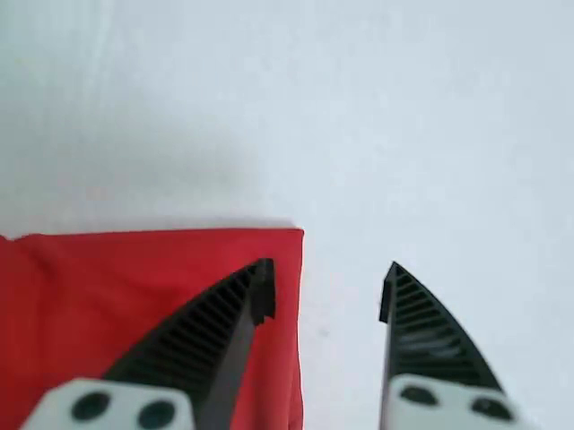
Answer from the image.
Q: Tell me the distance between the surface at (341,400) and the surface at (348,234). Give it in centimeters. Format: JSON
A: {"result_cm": 8.4}
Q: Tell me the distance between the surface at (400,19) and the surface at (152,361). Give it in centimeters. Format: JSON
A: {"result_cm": 20.4}
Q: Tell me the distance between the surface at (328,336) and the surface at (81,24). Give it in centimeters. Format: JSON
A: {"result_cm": 17.7}
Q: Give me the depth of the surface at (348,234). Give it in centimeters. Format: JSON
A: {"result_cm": 20.5}
